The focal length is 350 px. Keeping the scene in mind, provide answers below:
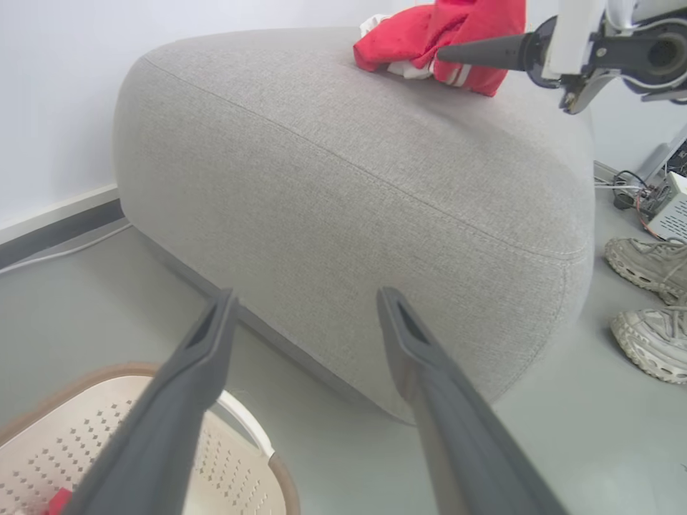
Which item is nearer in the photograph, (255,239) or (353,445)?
(255,239)

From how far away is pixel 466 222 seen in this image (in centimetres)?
28.3

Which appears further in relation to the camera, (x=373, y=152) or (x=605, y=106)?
(x=605, y=106)

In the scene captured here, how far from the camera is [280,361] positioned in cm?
51.3

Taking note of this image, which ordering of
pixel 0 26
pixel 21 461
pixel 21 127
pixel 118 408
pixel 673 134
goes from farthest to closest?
pixel 673 134 → pixel 21 127 → pixel 0 26 → pixel 118 408 → pixel 21 461

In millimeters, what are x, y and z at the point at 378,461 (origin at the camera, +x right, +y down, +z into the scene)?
(47, 272, 455)

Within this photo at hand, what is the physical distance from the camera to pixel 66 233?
21.90 inches

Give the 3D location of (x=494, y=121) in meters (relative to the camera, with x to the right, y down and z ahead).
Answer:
(0.157, -0.141, 0.379)

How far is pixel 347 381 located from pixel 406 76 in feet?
1.10

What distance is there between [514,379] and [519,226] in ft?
0.45

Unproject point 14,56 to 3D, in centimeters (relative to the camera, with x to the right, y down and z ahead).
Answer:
(-40.3, -24.9, 38.5)

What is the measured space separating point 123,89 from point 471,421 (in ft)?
1.59

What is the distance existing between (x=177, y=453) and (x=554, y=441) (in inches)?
24.98

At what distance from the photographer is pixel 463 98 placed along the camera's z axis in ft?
1.33

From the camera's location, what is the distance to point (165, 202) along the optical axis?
40.1cm

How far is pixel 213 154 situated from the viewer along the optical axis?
342 millimetres

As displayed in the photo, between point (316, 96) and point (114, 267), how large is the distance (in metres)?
0.44

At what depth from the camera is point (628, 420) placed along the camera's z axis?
0.59 meters

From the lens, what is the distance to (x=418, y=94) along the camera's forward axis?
38.3 centimetres

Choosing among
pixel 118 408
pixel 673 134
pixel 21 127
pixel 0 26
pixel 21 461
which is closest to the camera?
pixel 21 461

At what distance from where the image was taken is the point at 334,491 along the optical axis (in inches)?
16.20

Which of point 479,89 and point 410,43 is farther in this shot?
point 479,89

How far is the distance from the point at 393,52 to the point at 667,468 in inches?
28.47
